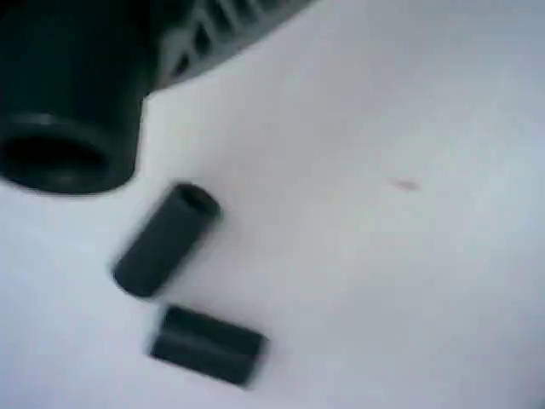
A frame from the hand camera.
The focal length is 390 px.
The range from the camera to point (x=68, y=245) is 244 mm.
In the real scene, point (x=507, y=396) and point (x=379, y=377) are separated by 85 mm, point to point.
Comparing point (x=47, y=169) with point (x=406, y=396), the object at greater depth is point (x=406, y=396).
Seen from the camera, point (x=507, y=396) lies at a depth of 246 mm.
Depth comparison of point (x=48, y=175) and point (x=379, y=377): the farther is point (x=379, y=377).
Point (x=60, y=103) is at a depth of 56 mm.
